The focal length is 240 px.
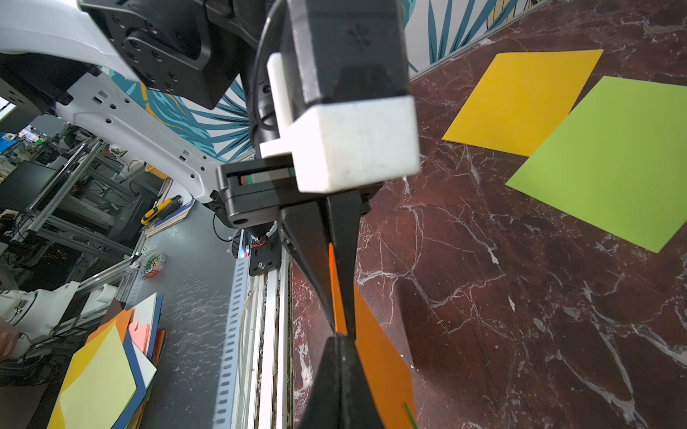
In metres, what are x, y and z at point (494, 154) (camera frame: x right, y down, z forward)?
(0.241, -0.081, 0.370)

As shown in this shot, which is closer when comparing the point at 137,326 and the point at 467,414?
the point at 467,414

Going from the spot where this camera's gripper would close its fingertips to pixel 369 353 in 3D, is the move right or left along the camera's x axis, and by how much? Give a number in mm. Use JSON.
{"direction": "right", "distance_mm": 22}

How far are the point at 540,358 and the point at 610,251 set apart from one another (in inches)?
5.16

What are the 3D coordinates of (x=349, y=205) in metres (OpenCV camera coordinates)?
(0.007, -0.003, 0.134)

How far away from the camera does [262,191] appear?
124 mm

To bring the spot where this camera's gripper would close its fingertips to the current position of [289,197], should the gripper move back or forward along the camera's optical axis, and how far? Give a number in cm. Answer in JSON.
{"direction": "forward", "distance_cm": 3.1}

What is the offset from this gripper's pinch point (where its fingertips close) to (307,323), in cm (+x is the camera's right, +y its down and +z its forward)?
(-4.7, 11.3, 28.1)

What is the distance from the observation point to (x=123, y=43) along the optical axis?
16.2 centimetres

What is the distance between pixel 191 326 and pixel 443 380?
0.465 meters

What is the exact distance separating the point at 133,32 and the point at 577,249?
441 millimetres

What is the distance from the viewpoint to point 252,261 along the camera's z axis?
0.487 meters

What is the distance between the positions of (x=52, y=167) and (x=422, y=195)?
265.0 cm

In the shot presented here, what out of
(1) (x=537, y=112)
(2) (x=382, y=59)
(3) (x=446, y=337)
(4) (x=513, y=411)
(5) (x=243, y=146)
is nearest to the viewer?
(2) (x=382, y=59)

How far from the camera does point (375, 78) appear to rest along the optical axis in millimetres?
62

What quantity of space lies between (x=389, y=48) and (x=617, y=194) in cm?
37.4

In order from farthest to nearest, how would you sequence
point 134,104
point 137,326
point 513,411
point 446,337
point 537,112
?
1. point 137,326
2. point 537,112
3. point 134,104
4. point 446,337
5. point 513,411

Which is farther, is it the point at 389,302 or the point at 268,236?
the point at 268,236

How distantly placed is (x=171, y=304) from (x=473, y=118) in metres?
0.718

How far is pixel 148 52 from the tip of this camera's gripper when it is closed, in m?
0.204

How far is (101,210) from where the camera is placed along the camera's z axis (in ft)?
6.815

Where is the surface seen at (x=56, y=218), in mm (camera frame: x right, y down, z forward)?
(-1851, 46, 1587)

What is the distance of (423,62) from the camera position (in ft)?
2.017

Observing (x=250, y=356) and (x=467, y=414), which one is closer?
(x=467, y=414)

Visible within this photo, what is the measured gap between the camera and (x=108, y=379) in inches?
18.20

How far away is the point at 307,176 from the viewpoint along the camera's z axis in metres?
0.072

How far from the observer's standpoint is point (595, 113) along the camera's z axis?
1.082 feet
